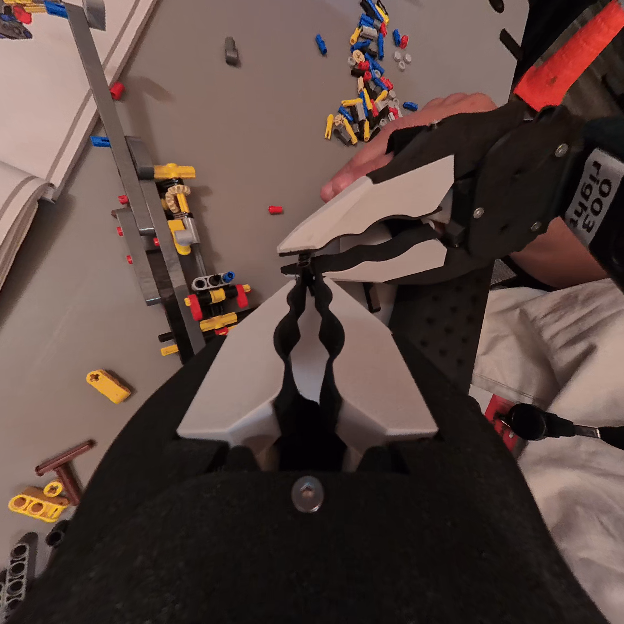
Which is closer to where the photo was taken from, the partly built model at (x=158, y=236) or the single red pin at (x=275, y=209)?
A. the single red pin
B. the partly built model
B
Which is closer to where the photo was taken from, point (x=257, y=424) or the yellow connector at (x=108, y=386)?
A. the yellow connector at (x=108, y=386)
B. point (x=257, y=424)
B
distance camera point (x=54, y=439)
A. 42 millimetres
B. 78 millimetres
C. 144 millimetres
C
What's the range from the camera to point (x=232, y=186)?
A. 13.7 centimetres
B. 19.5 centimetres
B
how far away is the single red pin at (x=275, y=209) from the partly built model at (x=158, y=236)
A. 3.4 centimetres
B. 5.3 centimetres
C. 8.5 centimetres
C
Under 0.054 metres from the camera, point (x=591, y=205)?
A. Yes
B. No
B
